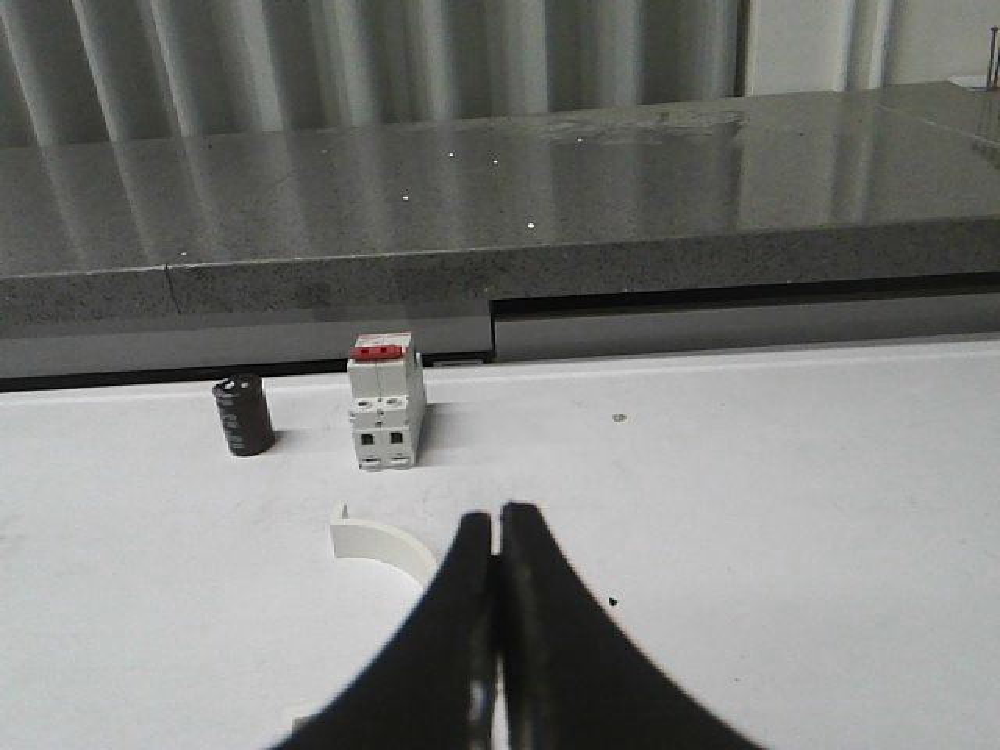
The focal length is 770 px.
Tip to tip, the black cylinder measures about 5.3 centimeters.
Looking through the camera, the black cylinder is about 48.6 centimeters away.
